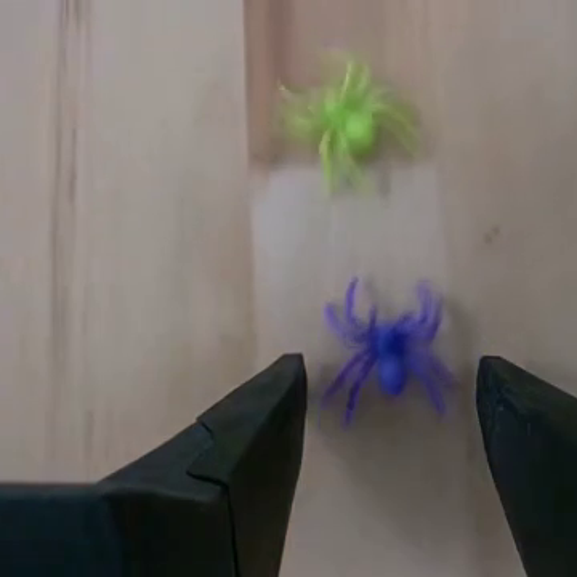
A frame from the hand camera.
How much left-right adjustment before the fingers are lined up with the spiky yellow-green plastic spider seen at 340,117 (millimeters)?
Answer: left: 12 mm
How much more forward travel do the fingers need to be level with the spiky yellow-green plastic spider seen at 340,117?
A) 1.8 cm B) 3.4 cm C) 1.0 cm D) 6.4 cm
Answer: B
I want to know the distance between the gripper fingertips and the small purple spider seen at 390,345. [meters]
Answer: 0.010 m
